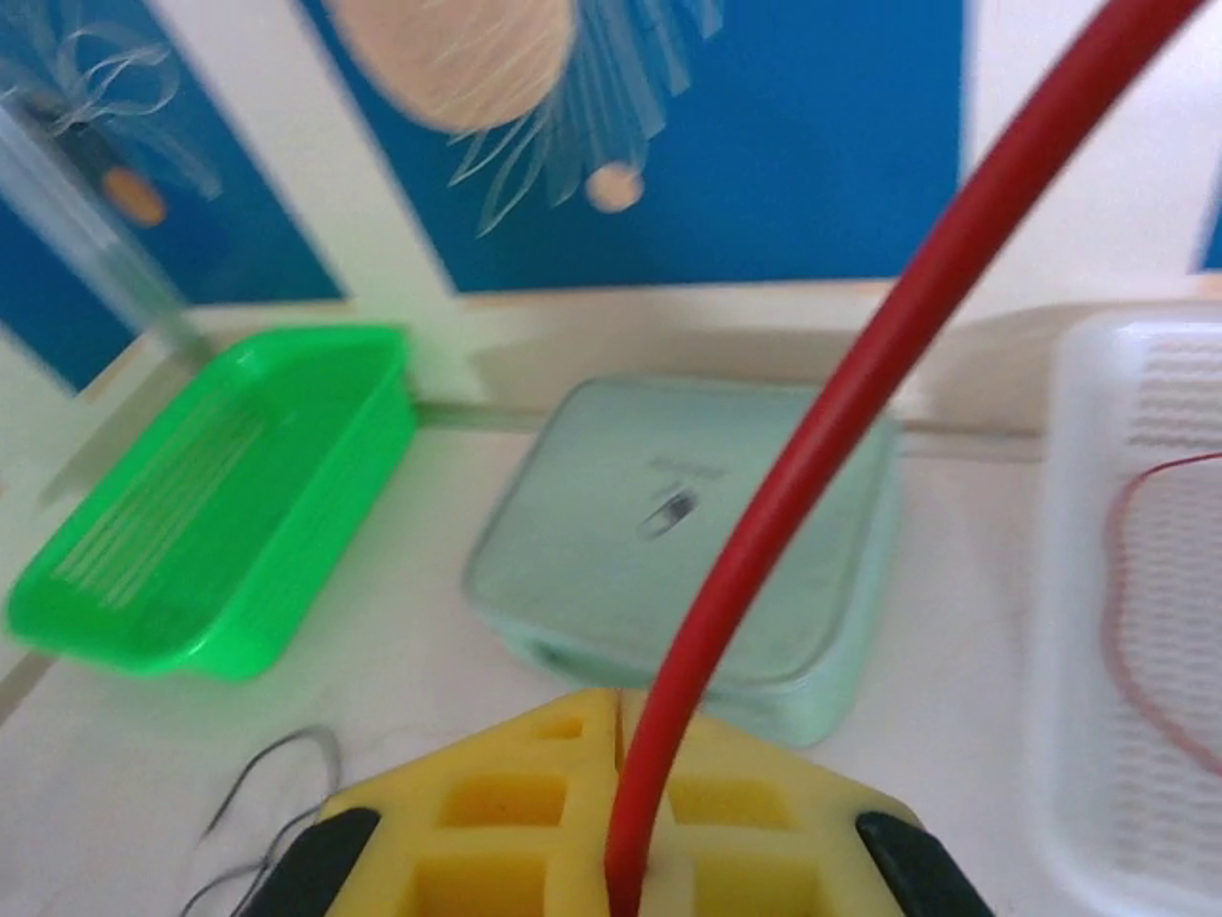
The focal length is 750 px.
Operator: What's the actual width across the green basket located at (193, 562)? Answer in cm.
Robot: Approximately 36.5 cm.
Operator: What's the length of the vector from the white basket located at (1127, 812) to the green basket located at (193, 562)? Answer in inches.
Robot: About 29.9 in apart.
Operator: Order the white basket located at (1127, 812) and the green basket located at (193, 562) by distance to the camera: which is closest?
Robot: Pretty sure it's the white basket.
